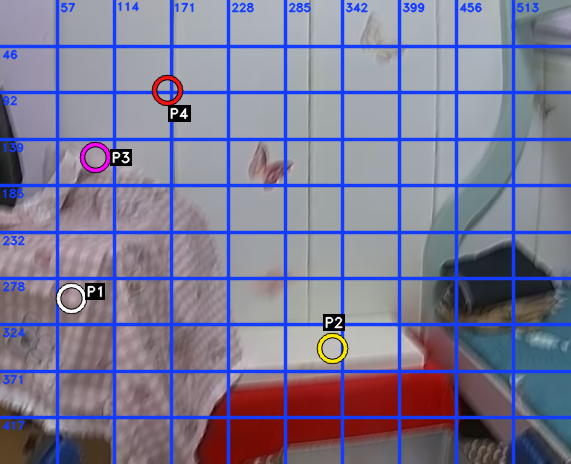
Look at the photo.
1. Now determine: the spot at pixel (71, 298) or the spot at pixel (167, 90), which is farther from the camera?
the spot at pixel (167, 90)
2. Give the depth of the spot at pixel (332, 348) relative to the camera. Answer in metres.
~1.48 m
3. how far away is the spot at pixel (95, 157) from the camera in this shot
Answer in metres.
~1.45 m
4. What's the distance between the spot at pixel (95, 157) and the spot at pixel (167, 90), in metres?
~0.29 m
